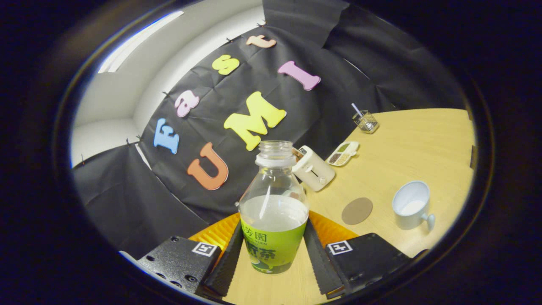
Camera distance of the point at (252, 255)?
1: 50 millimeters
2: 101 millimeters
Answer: 2
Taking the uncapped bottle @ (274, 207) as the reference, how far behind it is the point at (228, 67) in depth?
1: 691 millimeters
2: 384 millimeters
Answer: 1
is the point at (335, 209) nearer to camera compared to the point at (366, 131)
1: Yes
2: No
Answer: 1
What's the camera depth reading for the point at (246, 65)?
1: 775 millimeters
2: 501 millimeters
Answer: 1
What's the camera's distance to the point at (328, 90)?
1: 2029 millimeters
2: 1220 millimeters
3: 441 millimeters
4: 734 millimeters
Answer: 4
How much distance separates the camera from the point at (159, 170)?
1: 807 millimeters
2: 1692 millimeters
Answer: 1
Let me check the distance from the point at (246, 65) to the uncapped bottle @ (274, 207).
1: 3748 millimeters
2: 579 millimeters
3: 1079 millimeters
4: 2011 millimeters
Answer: 3
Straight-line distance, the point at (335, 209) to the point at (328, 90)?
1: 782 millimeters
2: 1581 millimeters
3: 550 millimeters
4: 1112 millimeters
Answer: 1
